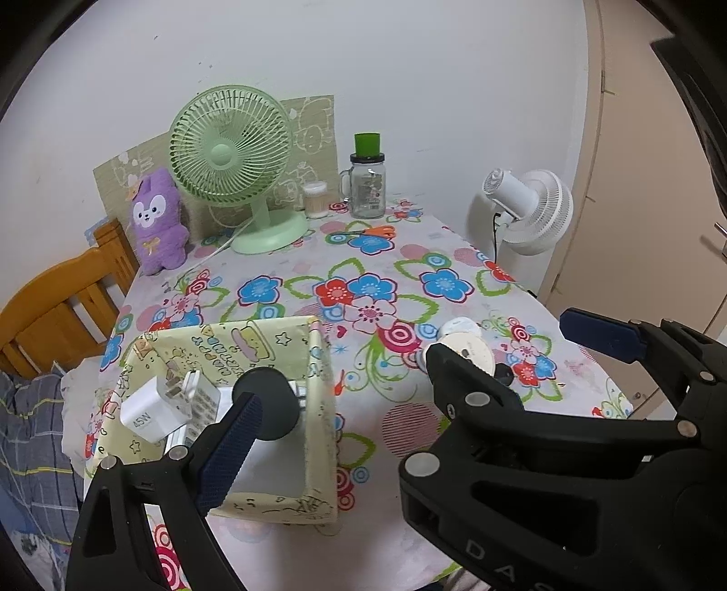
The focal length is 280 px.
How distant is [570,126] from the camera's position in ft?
2.297

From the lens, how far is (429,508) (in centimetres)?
4.9

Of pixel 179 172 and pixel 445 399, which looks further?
pixel 179 172

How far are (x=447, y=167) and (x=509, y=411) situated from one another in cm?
82.2

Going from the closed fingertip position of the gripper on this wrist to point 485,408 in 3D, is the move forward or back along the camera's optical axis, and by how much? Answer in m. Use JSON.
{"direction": "back", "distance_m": 0.064}

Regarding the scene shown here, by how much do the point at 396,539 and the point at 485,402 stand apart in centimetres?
19.2

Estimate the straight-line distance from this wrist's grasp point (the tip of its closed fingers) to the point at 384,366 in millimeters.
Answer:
180

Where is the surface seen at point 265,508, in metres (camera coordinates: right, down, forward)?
(-0.056, 0.106, 0.121)

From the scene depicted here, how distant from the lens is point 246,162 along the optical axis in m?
0.349

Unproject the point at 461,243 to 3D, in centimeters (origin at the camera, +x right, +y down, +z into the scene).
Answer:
(18.3, -14.2, 50.2)

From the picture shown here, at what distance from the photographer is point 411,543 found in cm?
17.2

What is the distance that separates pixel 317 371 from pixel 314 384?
1.2 cm

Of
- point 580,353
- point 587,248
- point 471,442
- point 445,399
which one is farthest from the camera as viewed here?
point 587,248

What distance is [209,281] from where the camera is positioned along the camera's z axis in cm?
44.4

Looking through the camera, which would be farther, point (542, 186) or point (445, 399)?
point (542, 186)

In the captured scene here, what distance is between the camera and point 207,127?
0.293 metres

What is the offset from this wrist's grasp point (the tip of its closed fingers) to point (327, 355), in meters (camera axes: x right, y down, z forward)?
(-0.034, -0.002, 0.113)

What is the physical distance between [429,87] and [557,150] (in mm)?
653

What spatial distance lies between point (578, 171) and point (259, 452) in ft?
4.594

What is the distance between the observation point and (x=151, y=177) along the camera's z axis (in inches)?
16.35

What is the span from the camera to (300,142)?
1.762 feet

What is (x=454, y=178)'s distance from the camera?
2.436ft

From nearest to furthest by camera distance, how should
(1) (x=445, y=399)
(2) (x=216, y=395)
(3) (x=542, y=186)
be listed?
(1) (x=445, y=399) < (2) (x=216, y=395) < (3) (x=542, y=186)

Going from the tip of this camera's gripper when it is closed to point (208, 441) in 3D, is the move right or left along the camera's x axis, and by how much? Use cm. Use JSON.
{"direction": "left", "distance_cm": 5.2}

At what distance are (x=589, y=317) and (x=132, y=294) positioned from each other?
2.274 feet

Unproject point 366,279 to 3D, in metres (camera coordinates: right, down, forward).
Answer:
(0.001, -0.058, 0.424)
